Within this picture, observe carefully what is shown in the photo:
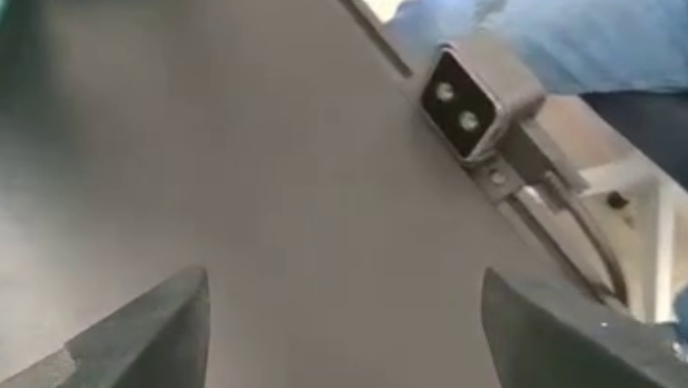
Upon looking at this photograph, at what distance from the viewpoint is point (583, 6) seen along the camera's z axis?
0.674 metres

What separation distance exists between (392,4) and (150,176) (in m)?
1.279

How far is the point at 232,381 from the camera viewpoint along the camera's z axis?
23.9cm

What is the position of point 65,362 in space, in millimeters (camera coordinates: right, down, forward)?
(-32, 19, 68)

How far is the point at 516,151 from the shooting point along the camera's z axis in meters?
0.274

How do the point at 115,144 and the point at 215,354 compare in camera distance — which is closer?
the point at 215,354

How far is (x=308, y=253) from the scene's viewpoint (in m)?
0.268

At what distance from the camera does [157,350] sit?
7.6 cm

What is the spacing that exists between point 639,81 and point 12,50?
651 mm

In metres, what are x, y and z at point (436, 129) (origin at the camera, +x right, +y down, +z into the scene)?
(0.043, -0.031, 0.299)

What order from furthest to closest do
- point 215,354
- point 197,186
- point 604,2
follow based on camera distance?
point 604,2, point 197,186, point 215,354

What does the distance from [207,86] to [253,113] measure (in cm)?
2.8

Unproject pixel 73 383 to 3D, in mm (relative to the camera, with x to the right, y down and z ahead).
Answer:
(-29, 20, 63)

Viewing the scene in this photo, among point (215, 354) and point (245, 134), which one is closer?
point (215, 354)

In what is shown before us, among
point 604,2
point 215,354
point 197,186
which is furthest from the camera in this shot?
point 604,2

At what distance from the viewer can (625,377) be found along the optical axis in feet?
0.233

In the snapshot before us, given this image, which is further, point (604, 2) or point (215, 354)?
point (604, 2)

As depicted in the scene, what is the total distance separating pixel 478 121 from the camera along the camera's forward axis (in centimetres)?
27.2

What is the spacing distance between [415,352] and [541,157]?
0.097m

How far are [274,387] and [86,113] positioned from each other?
157 mm

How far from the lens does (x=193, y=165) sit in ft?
0.926

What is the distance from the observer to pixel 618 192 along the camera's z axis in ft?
3.722
